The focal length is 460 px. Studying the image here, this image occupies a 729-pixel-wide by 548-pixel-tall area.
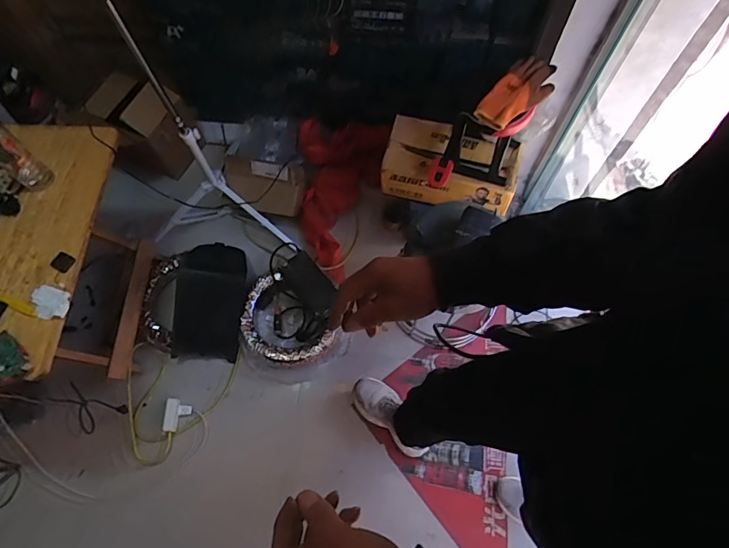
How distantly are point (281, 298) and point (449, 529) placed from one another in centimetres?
86.2

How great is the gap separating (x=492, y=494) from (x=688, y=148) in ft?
5.340

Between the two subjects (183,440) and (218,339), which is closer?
(183,440)

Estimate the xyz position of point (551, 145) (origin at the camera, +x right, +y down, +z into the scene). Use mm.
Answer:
(585, -402, 1430)

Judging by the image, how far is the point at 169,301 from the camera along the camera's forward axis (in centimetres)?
148.4

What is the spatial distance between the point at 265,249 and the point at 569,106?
3.485ft

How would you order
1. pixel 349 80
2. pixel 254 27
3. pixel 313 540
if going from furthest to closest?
pixel 349 80, pixel 254 27, pixel 313 540

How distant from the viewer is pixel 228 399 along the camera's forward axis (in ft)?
4.692

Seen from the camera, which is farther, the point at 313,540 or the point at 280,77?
the point at 280,77

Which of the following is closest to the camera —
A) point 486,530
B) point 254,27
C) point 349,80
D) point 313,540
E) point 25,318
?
point 313,540

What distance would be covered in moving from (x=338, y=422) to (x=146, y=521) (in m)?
0.615

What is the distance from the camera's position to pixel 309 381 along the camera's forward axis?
1.440 m

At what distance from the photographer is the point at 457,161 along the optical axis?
4.639ft

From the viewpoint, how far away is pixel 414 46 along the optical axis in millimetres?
1460

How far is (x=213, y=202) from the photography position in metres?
1.565

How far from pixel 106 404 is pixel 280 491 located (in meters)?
0.574

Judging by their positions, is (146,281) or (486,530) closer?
(486,530)

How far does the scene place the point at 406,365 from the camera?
147.5 cm

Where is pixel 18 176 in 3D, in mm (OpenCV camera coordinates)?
(-825, -233, 1089)

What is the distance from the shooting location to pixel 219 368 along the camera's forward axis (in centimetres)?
146.7

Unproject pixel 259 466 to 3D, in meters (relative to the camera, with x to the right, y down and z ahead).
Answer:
(-0.318, 0.586, 1.392)

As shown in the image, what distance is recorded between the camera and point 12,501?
1313 millimetres

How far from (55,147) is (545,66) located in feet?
4.070
